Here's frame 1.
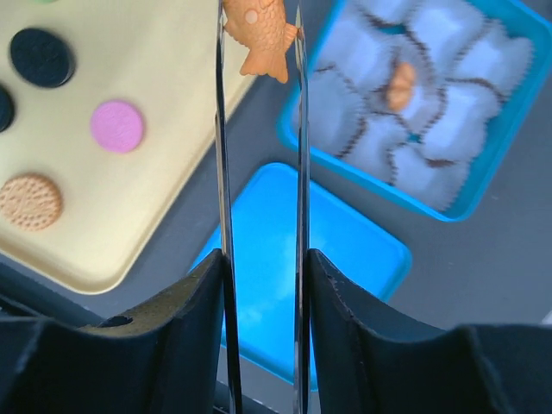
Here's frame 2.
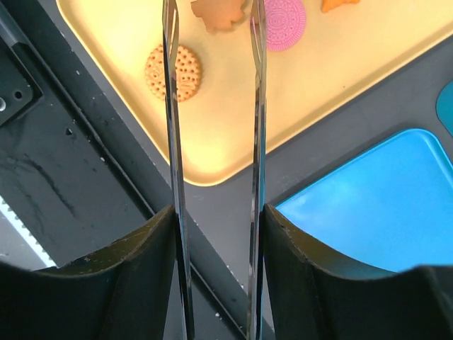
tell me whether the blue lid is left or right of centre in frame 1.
right
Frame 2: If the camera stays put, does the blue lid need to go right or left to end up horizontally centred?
left
